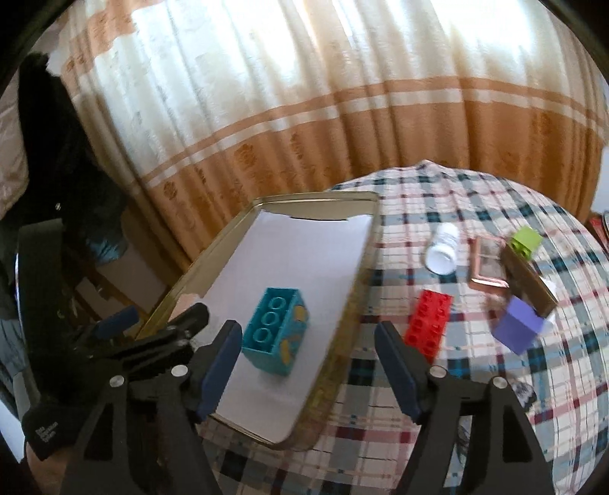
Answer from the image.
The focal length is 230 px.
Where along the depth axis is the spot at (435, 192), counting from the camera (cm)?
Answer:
approximately 31.9 cm
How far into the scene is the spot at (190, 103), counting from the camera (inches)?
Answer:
approximately 21.4 in
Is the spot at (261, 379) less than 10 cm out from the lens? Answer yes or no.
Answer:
no
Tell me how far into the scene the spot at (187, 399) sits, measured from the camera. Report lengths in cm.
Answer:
approximately 5.9 cm
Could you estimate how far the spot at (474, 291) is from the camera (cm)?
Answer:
approximately 18.9 cm
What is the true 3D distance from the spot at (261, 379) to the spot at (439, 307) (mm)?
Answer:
approximately 162 mm
